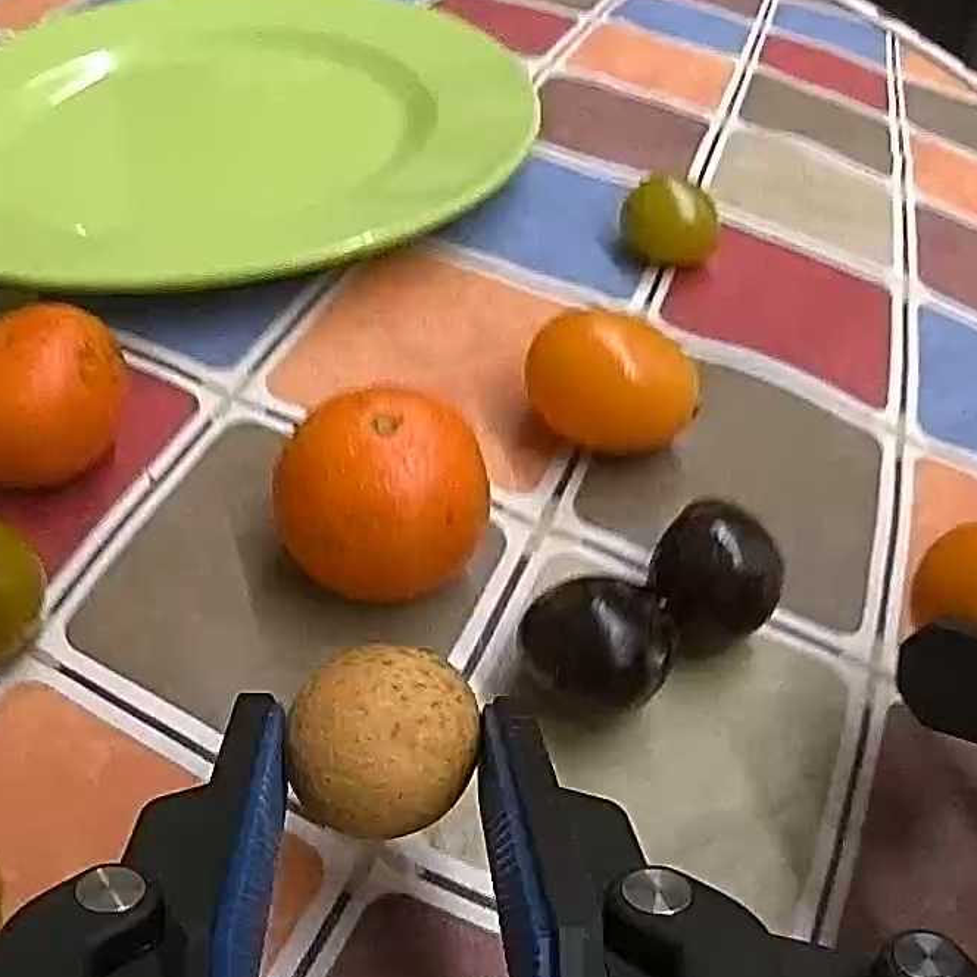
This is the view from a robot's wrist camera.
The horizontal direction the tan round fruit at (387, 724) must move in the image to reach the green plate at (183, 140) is left.
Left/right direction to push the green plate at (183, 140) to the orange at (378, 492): right.
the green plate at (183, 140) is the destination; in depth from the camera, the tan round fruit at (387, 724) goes farther
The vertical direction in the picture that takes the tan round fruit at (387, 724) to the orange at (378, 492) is up.
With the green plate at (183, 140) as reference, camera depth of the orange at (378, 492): closer.
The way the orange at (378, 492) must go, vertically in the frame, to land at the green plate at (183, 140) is up.
